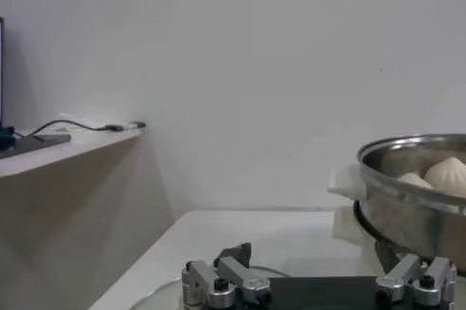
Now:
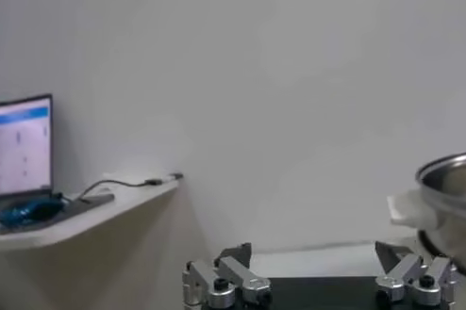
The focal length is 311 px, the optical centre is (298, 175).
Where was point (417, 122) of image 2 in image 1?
[378, 101]
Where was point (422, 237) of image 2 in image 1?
[356, 208]
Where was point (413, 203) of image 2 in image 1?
[351, 176]
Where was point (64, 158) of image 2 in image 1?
[17, 91]
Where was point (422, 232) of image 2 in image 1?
[357, 203]
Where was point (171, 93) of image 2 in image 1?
[139, 38]
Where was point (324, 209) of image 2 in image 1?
[282, 174]
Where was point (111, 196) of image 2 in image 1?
[68, 137]
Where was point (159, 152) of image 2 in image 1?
[123, 98]
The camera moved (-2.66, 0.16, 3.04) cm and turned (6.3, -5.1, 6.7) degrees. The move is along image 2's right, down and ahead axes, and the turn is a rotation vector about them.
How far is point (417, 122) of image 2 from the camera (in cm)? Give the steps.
Same point in image 1: (378, 101)
Lens distortion: small
Without the rotation = (378, 101) rotated by (-6.3, 5.1, -6.7) degrees = (399, 124)
Disparity in x = 399 - 417 = -18 px
Pixels from centre = 399 - 298 = 101 px
Depth = (focal length * move right - pixels from centre * move ahead) / disparity = (311 * (-2.66) - 101 * 3.04) / (-18) = (-827.26 - 307.04) / (-18) = -1134.3 / (-18) = 63.0 cm
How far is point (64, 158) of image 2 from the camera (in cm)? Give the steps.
Same point in image 1: (17, 91)
Lens distortion: small
Without the rotation = (17, 91) rotated by (-6.3, 5.1, -6.7) degrees = (63, 160)
Disparity in y = 160 - 158 = 2 px, too small to triangulate
Depth ≈ 77.4 cm
